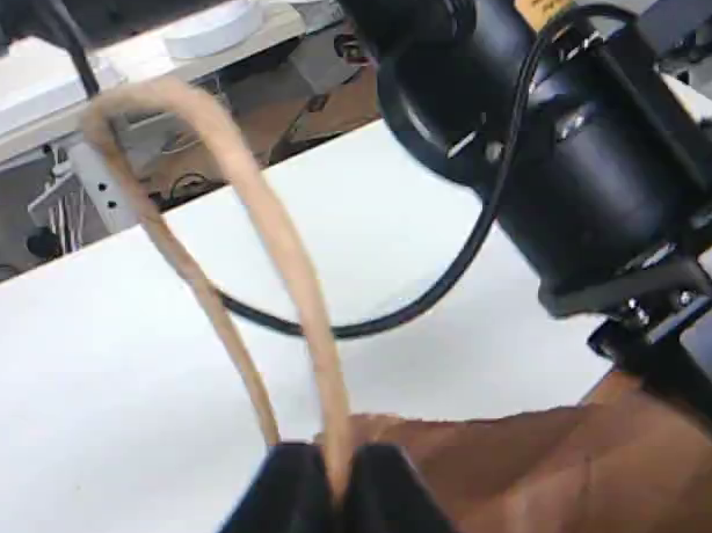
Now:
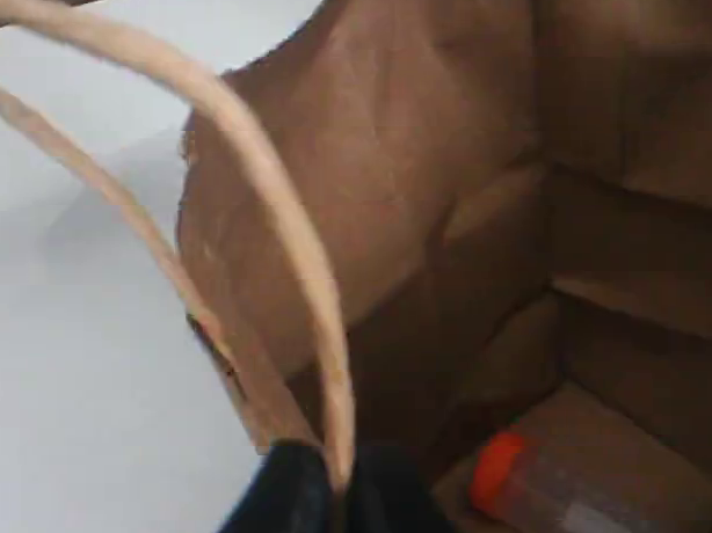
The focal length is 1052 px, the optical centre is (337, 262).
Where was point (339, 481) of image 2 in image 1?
on the gripper
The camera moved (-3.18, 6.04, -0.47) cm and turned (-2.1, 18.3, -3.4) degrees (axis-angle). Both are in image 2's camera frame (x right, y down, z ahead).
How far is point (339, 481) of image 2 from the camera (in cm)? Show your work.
Match in image 1: it moves with the camera, so can't triangulate
Depth: about 10.8 cm
